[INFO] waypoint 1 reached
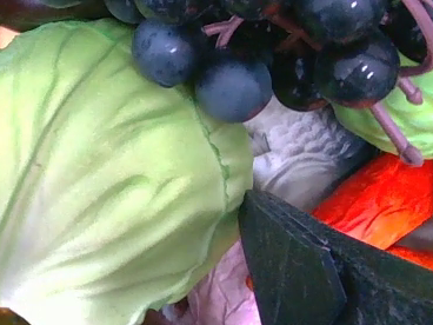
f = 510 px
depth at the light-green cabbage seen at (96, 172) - 5 inches
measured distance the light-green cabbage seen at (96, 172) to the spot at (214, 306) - 3 inches
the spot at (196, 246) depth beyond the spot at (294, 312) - 1 inch
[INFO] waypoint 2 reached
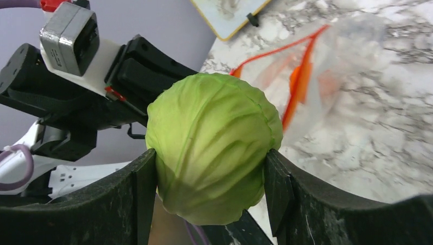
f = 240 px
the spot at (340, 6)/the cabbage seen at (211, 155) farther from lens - the spot at (340, 6)
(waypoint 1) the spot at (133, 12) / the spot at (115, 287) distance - 3 inches
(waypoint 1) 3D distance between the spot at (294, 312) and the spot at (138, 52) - 3 inches
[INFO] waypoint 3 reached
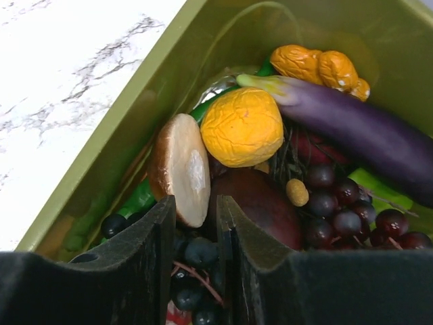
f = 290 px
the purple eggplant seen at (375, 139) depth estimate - 9 inches
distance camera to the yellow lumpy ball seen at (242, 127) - 8 inches
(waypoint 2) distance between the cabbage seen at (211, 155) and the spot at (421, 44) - 15 inches
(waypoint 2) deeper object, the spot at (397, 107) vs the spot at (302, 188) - the spot at (397, 107)
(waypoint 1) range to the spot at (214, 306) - 7 inches
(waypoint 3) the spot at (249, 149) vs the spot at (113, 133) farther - the spot at (249, 149)
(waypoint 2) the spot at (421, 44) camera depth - 13 inches
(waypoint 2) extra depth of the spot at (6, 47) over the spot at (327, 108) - 5 inches
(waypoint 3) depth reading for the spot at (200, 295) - 7 inches
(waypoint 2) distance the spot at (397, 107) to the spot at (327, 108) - 4 inches
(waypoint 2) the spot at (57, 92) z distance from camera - 9 inches
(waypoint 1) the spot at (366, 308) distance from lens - 3 inches
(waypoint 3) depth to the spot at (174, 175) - 7 inches
